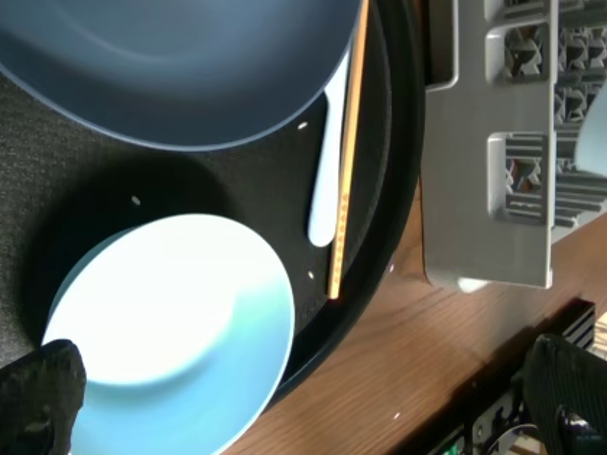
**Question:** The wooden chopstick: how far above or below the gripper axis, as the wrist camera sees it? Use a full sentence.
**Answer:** From the hand camera's perspective, the wooden chopstick is offset from the gripper centerline by 0.5 cm up.

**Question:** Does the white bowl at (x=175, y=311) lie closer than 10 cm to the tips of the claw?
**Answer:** no

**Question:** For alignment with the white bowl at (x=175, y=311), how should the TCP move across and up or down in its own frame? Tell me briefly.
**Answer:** The gripper should go 6.9 cm left and 9.3 cm down.

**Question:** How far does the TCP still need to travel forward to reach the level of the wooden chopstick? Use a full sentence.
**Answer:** Only counting the approach direction, the wooden chopstick is forward of the fingertip plane by 23.6 cm.

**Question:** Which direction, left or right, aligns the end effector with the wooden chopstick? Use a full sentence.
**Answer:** The side of the gripper that the wooden chopstick is on is the right.

